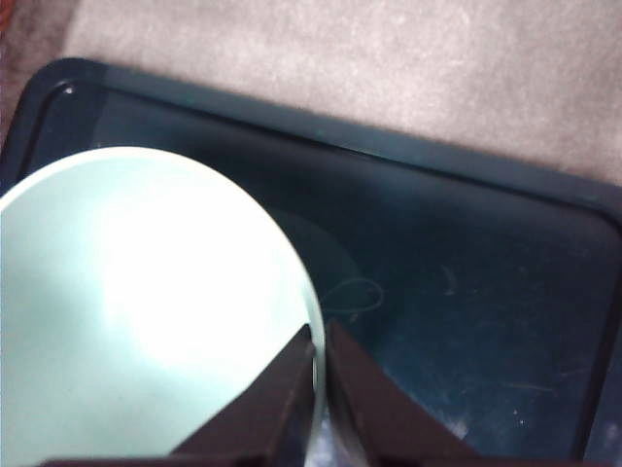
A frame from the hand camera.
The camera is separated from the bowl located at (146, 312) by 16.2 centimeters.
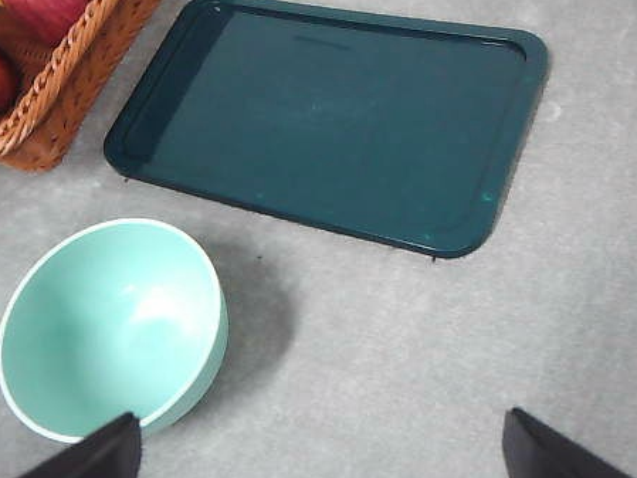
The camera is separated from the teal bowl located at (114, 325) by 38.4 centimeters.
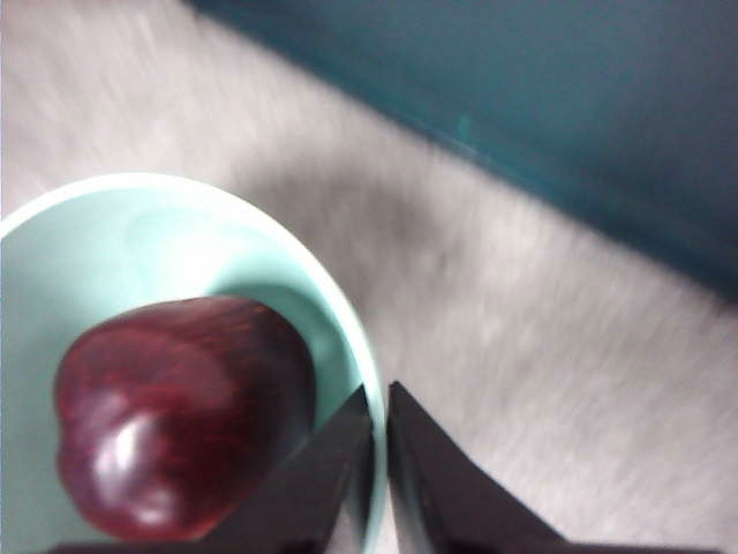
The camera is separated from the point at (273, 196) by 17.7 centimeters.
